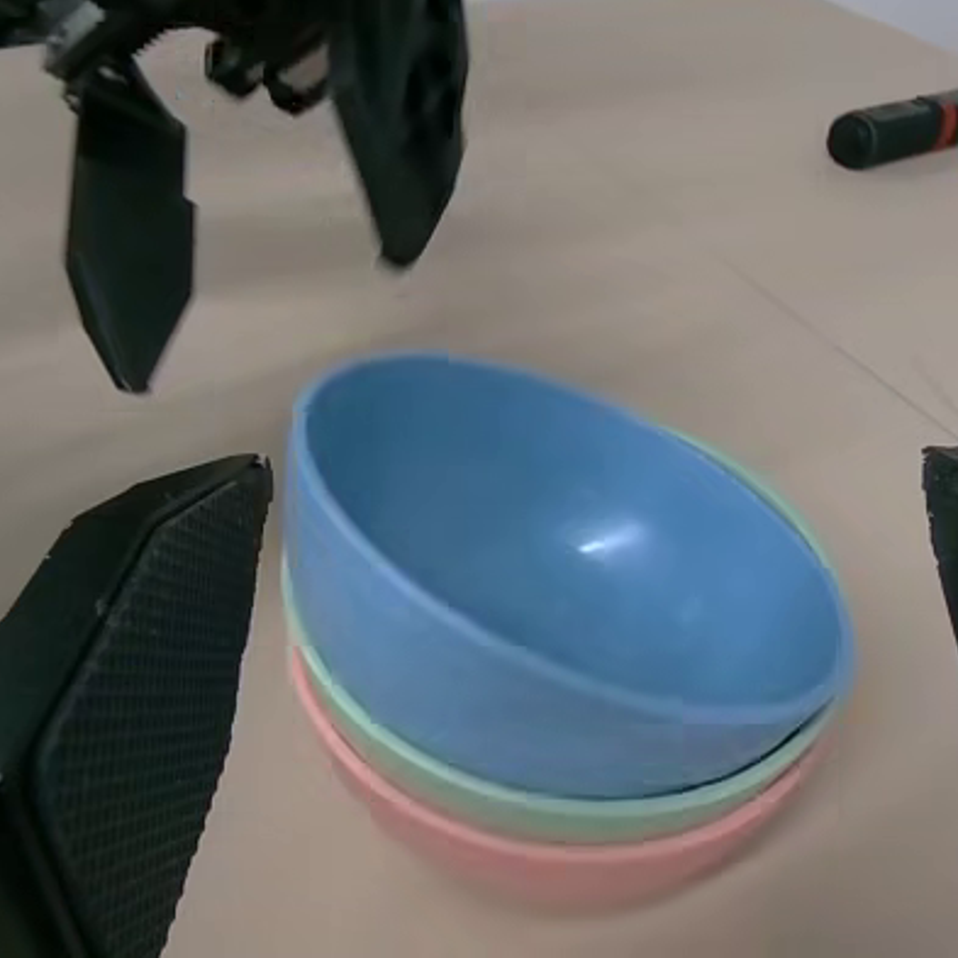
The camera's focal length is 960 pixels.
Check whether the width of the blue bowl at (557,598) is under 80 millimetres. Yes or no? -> No
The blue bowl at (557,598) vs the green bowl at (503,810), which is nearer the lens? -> The green bowl
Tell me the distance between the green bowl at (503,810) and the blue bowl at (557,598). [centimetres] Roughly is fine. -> 9 centimetres
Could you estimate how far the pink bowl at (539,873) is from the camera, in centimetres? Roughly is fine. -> 20 centimetres
